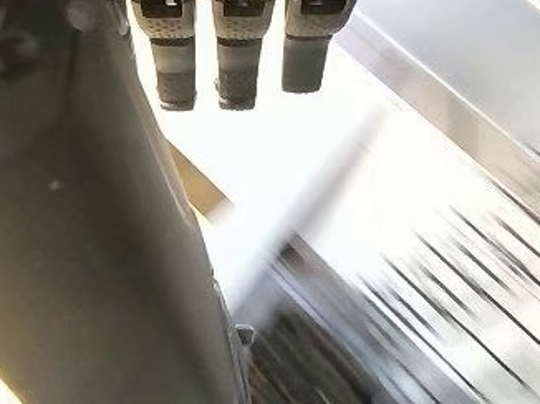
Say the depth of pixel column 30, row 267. approximately 0.056 metres
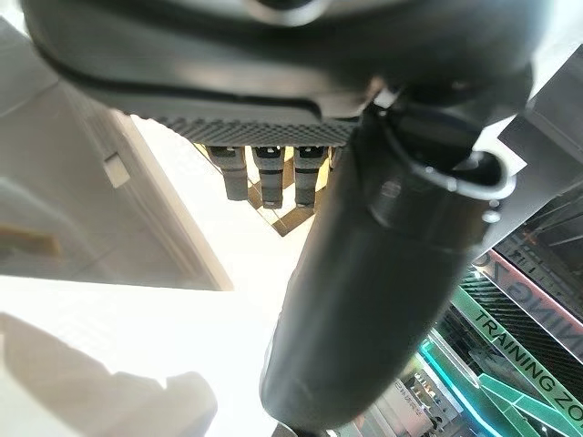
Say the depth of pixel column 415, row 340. approximately 0.067 metres
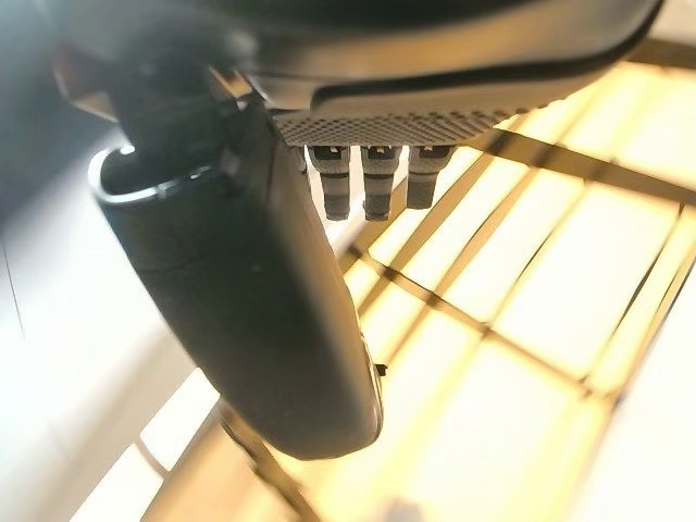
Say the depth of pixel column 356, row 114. approximately 0.068 metres
